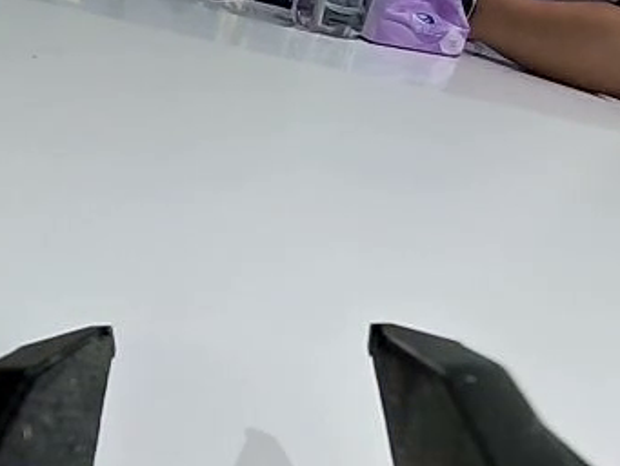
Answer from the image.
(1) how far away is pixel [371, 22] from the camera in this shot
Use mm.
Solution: Approximately 723 mm.
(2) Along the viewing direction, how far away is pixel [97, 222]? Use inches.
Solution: 7.5 in.
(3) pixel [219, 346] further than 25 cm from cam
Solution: no
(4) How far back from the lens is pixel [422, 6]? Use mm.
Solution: 738 mm from the camera.
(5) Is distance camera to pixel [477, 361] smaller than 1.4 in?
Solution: no
